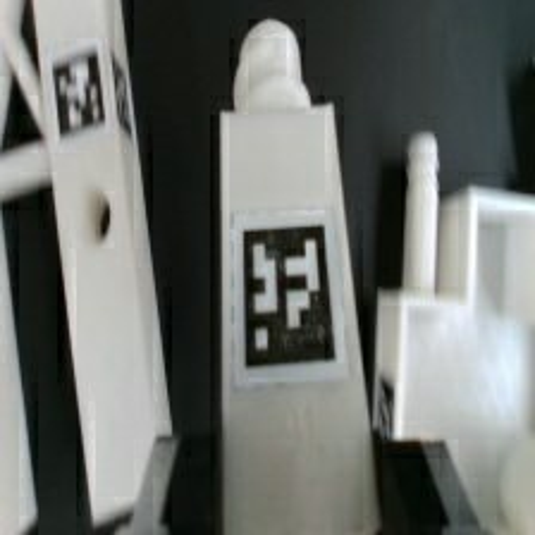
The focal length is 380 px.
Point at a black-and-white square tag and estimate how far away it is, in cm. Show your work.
Pixel: (77, 80)
Opposite edges: (53, 94), (100, 89)
Apparent size = sqrt((100 - 53)^2 + (94 - 89)^2) = 47 px
Real size: about 2.0 cm
Depth = focal length * real size / apparent size = 380 * 2.0 / 47 = 16.2 cm
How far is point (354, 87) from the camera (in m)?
0.203
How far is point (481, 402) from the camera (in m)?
0.203
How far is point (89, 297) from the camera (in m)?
0.162
